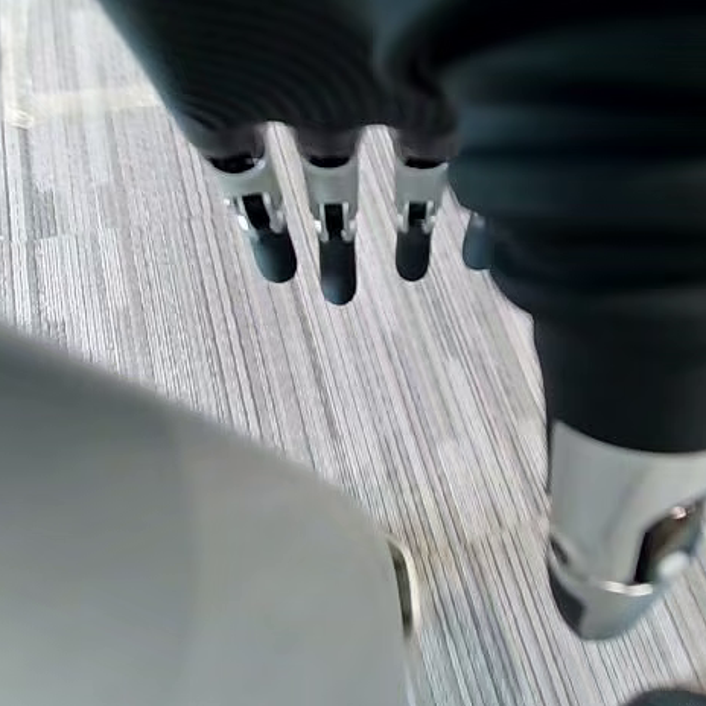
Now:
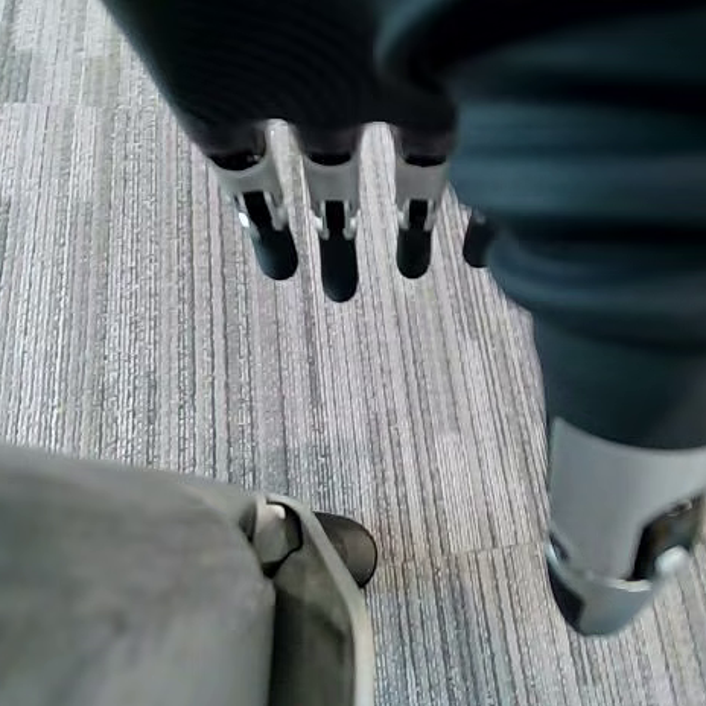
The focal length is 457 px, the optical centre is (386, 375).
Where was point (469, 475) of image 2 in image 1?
[470, 472]
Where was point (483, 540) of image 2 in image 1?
[491, 525]
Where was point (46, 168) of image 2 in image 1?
[82, 287]
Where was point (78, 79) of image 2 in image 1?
[91, 206]
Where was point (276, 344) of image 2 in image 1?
[293, 395]
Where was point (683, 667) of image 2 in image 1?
[682, 602]
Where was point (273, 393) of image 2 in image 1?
[298, 436]
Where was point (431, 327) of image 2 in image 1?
[418, 355]
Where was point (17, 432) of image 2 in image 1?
hidden
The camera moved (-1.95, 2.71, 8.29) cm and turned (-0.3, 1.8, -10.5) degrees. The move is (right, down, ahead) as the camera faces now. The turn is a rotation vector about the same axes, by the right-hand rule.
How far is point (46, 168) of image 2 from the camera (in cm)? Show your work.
Match in image 1: (82, 287)
Lens distortion: small
Without the rotation = (82, 287) rotated by (0.3, -1.8, 10.5) degrees = (83, 226)
Parallax in y = 226 − 168 = 58 px
Pixels from centre = 226 − 375 = -149 px
Depth = (focal length × move down − pixels from centre × move ahead) / parallax = (457 × 2.71 − (-149) × 8.29) / 58 = (1238.47 − (-1235.21)) / 58 = 2473.68 / 58 = 42.6 cm
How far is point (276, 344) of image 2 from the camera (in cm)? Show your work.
Match in image 1: (293, 395)
Lens distortion: small
Without the rotation = (293, 395) rotated by (0.3, -1.8, 10.5) degrees = (276, 374)
Parallax in y = 374 − 344 = 30 px
Pixels from centre = 374 − 375 = -1 px
Depth = (focal length × move down − pixels from centre × move ahead) / parallax = (457 × 2.71 − (-1) × 8.29) / 30 = (1238.47 − (-8.29)) / 30 = 1246.76 / 30 = 41.6 cm
